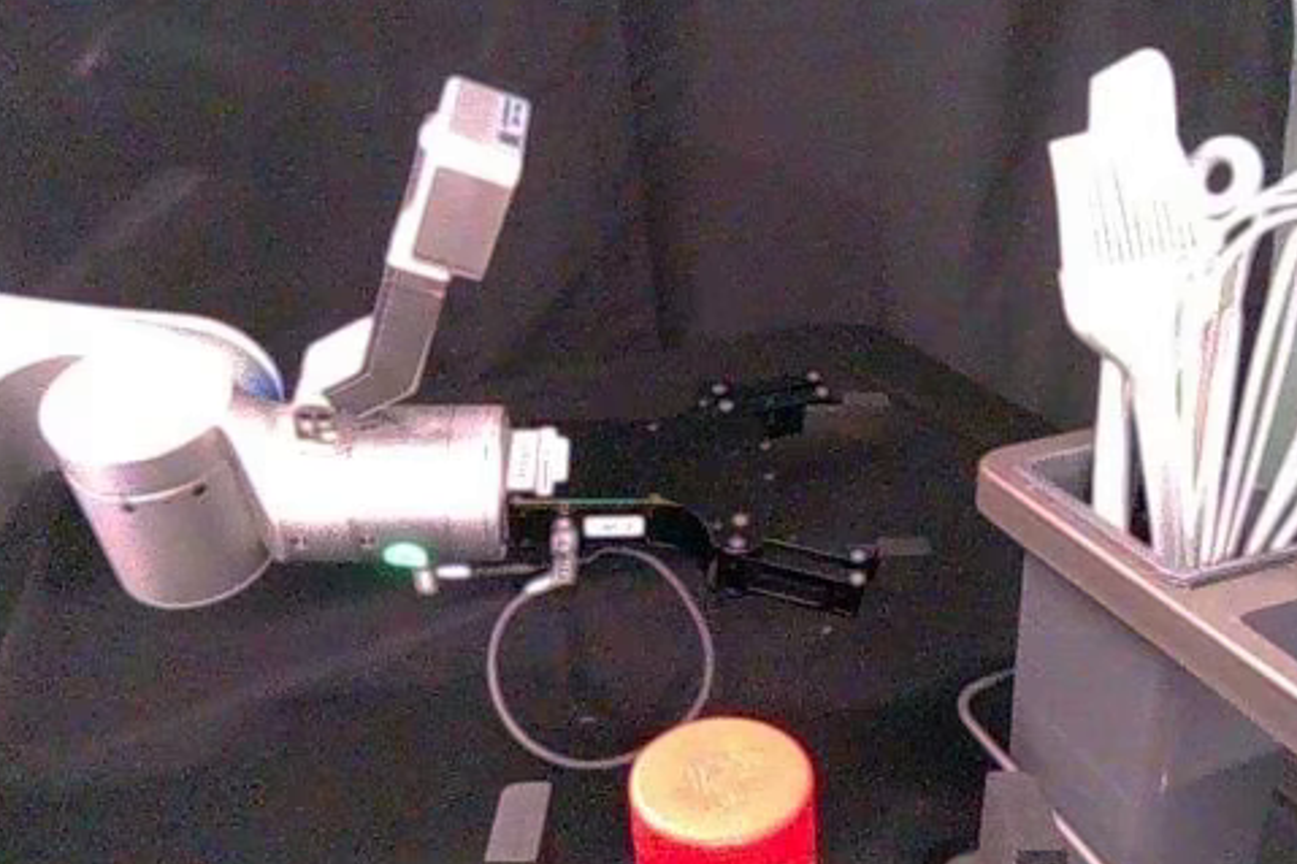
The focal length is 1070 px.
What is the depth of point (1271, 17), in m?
0.77
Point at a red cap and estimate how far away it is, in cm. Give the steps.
Pixel: (724, 835)
Opposite edges: (629, 835), (819, 835)
Apparent size = 819 − 629 = 190 px
Real size ≈ 2.9 cm
Depth = focal length × real size ÷ apparent size = 1070 × 2.9 ÷ 190 = 16.3 cm
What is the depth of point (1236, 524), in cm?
24.5
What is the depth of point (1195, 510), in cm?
24.8
